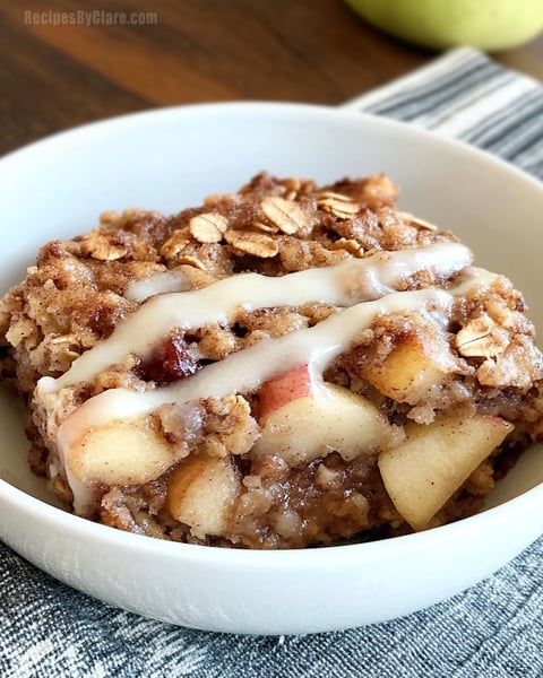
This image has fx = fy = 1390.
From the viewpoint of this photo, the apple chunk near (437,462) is 11 inches away.
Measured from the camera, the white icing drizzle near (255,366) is 10 inches away.
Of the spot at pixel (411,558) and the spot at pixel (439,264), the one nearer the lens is the spot at pixel (411,558).
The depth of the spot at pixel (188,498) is 10 inches.
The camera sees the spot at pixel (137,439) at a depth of 10 inches.
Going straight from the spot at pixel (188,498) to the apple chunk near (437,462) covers 2 inches.
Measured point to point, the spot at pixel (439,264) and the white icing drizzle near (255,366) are 2 inches apart.
